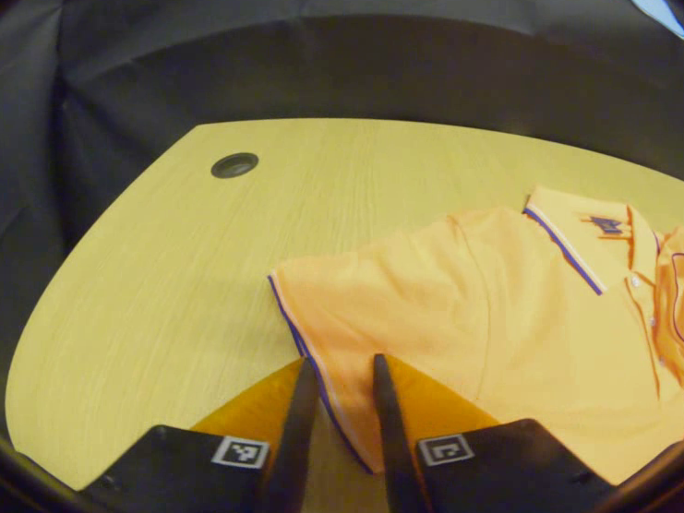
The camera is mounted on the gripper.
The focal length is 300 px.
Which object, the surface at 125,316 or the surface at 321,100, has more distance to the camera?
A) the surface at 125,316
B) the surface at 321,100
B
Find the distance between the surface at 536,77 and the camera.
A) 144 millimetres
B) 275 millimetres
B
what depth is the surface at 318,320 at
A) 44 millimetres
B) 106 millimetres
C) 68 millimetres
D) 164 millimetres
D
